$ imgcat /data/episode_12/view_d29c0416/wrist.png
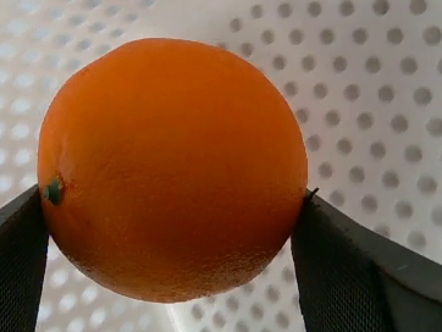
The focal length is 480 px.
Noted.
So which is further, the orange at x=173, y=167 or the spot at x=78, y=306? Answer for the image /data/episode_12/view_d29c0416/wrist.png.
That would be the spot at x=78, y=306.

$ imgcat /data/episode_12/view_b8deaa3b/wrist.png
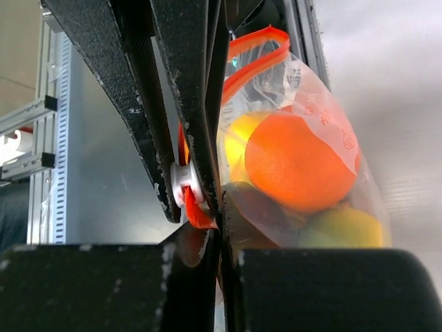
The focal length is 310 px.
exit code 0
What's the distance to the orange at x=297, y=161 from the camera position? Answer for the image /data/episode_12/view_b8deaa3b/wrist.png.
Looks like 0.261 m.

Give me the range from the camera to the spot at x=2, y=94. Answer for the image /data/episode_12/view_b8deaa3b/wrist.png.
Depth: 0.846 m.

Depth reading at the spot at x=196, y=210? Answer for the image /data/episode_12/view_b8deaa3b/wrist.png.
0.114 m.

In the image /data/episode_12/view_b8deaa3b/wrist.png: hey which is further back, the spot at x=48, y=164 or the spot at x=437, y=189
The spot at x=48, y=164, it's more distant.

